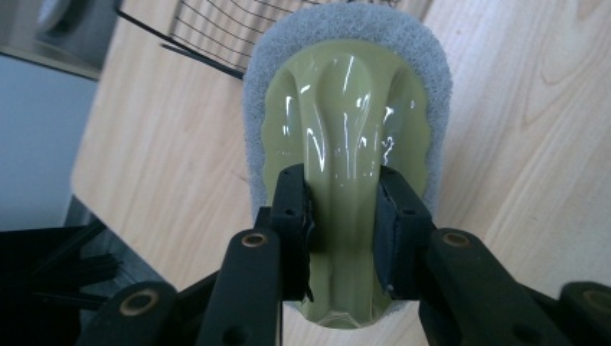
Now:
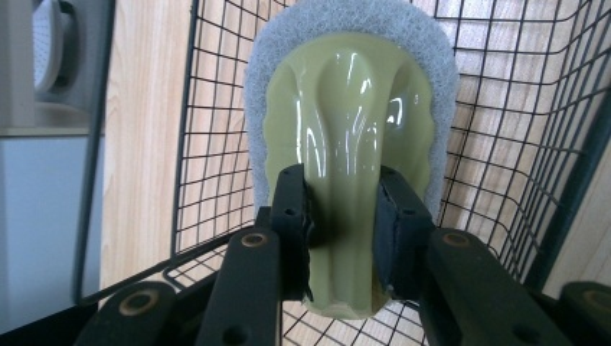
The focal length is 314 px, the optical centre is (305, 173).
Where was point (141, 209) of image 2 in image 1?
[137, 73]
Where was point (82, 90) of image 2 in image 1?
[83, 37]
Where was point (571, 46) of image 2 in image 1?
out of view
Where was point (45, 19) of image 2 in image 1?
out of view
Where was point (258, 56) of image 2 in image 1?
moved
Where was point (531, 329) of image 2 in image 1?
on the gripper
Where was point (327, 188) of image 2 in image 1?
moved
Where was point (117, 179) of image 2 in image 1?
[122, 50]
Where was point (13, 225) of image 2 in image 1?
out of view
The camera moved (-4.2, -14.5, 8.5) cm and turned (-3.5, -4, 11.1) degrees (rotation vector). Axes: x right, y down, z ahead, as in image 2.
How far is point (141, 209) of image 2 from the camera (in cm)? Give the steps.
In image 1: (137, 73)
Lens distortion: small
With the camera's turn undone = (137, 73) rotated by (3.5, 4, -11.1) degrees = (144, 87)
Shift in y = 87 - 209 = -122 px
Pixels from centre = 87 - 173 = -86 px
Depth = (focal length × move down - pixels from centre × move ahead) / shift = (314 × (-14.5) - (-86) × 8.5) / (-122) = (-4553 - (-731)) / (-122) = -3822 / (-122) = 31.3 cm
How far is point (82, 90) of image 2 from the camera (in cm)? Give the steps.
In image 1: (83, 37)
Lens distortion: small
With the camera's turn undone = (83, 37) rotated by (3.5, 4, -11.1) degrees = (87, 64)
Shift in y = 64 - 90 = -26 px
Pixels from centre = 64 - 173 = -109 px
Depth = (focal length × move down - pixels from centre × move ahead) / shift = (314 × (-14.5) - (-109) × 8.5) / (-26) = (-4553 - (-926.5)) / (-26) = -3626.5 / (-26) = 139.5 cm
